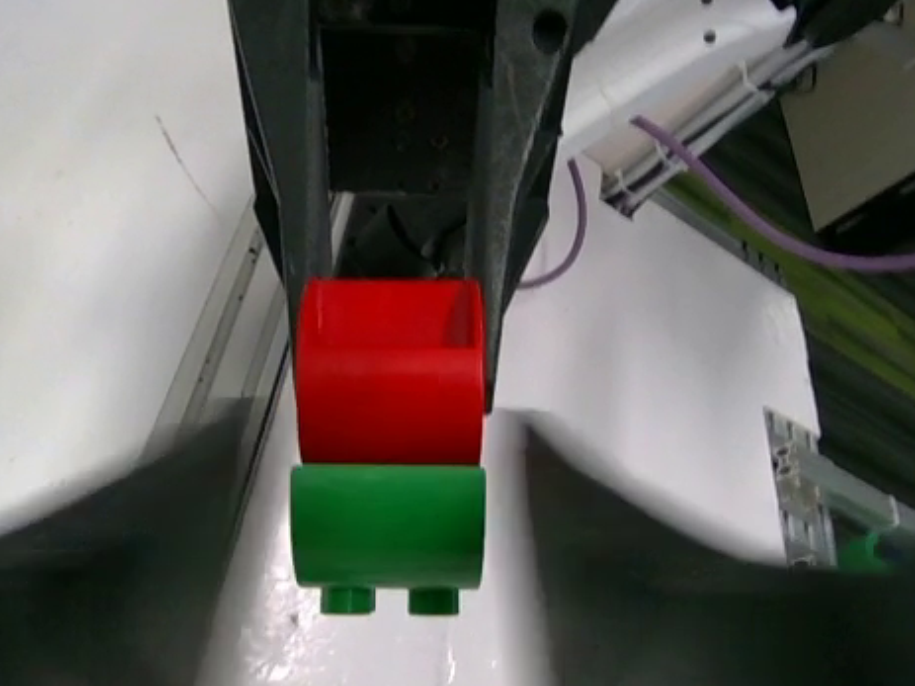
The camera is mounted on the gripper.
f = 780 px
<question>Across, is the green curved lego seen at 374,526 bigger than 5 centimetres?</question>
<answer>no</answer>
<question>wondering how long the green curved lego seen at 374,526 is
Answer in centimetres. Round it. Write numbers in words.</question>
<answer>three centimetres</answer>
